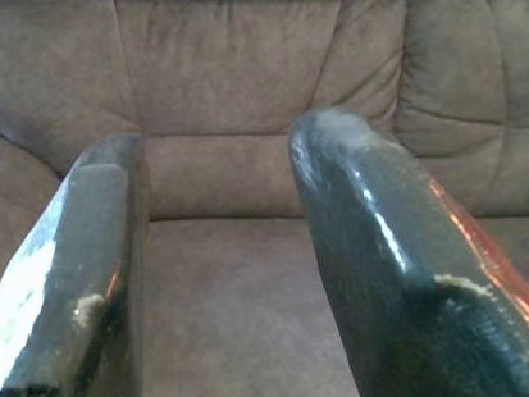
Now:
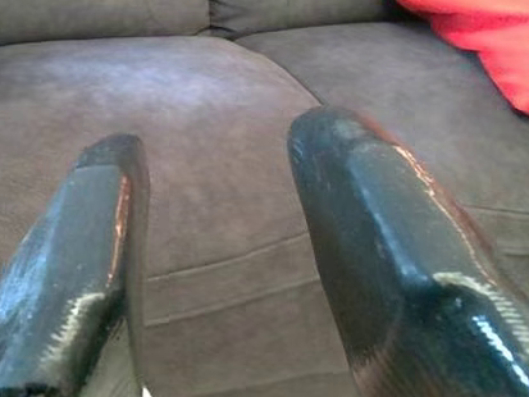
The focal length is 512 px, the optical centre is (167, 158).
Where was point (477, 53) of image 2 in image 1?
out of view
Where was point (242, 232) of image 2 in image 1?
out of view
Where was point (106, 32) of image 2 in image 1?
[268, 213]
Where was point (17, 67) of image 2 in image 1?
[174, 296]
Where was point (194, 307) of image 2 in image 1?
out of view
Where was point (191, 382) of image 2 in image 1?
out of view
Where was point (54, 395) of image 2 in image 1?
on the gripper
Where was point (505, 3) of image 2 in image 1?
out of view
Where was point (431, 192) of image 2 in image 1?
on the gripper
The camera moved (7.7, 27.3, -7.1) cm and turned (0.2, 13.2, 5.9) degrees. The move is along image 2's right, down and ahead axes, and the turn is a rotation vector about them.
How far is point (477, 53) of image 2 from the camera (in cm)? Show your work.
Match in image 1: out of view, so can't triangulate
Depth by eye ~ 64.2 cm
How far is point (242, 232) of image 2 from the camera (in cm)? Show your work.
Match in image 1: out of view, so can't triangulate
Depth by eye ~ 42.8 cm
